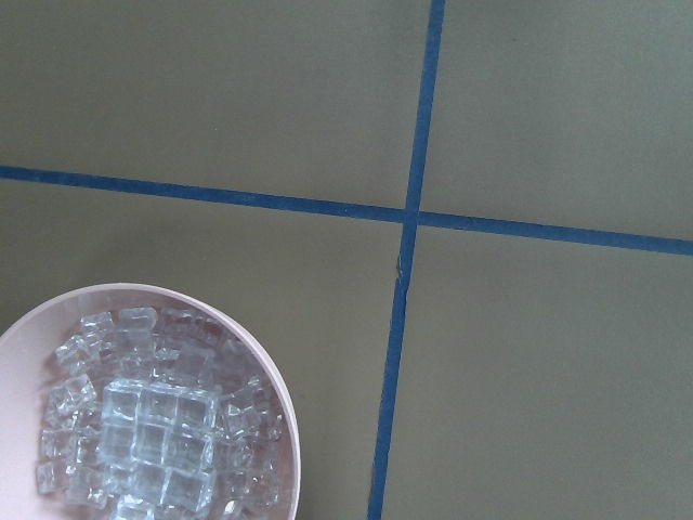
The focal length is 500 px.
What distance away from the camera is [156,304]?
0.327 meters

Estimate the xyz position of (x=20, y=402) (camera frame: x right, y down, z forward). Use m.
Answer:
(-0.211, 0.093, 0.321)

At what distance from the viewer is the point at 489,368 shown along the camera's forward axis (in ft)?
1.172

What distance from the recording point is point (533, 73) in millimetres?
358

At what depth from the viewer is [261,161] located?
0.374 meters

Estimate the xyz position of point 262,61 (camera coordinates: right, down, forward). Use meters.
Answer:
(-0.064, -0.148, 0.376)

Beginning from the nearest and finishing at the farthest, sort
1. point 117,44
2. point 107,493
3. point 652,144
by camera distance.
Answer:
point 107,493
point 652,144
point 117,44

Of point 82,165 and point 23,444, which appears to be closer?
point 23,444

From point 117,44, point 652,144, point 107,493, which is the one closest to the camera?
point 107,493

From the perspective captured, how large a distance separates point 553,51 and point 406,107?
11.1cm

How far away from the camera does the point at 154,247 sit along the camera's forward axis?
380mm

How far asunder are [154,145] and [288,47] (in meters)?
0.126

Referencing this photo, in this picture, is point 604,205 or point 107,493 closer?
point 107,493

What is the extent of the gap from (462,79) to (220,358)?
258mm

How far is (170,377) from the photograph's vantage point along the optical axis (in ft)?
1.059

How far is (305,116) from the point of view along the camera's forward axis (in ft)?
1.220

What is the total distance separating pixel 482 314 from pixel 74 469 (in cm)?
29.5

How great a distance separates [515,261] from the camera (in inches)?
14.06

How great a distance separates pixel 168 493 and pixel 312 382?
0.116 metres

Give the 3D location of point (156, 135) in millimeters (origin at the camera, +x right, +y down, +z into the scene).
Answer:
(-146, -93, 381)

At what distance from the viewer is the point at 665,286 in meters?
0.349

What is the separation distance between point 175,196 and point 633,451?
377 millimetres

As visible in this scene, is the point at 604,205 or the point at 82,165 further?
the point at 82,165
